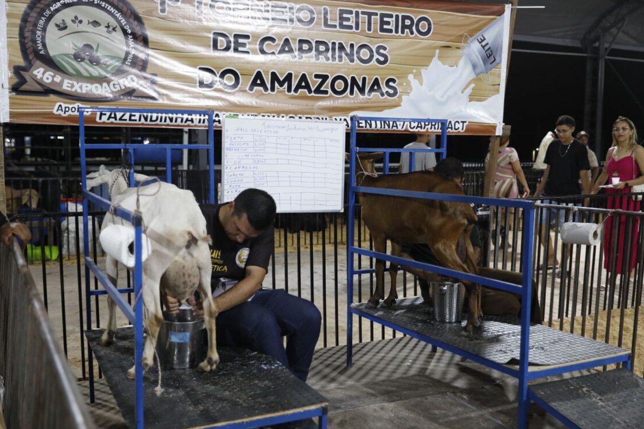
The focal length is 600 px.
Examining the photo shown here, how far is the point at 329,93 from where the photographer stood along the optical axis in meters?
5.37

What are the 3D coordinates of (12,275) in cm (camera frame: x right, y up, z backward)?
(-162, -32, -312)

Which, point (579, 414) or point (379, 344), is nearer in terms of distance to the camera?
point (579, 414)

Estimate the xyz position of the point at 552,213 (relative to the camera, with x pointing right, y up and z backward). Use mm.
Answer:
(3456, 17, -8975)

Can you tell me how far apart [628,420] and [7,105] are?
4530 mm

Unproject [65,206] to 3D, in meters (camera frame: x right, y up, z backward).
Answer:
(-4.15, 0.12, -9.69)

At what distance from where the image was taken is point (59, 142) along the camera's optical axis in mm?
15922

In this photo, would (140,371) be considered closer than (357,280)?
Yes

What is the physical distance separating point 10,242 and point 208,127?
1729 mm

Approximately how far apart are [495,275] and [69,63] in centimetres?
367

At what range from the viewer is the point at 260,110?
204 inches

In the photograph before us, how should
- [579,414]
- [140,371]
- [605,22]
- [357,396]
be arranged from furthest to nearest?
[605,22]
[357,396]
[579,414]
[140,371]

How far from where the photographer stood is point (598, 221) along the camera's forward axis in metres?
5.35

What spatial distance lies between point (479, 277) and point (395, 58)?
269cm

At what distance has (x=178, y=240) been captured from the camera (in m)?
2.96

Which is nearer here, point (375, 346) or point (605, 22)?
point (375, 346)

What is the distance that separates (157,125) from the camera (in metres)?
4.82

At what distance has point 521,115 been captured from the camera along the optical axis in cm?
2397

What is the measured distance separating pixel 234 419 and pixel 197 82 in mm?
3156

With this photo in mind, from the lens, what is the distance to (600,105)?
65.7 feet

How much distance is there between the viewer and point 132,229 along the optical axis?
2.58 m

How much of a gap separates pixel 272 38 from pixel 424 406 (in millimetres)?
3211

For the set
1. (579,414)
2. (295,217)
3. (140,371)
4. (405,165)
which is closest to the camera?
(140,371)
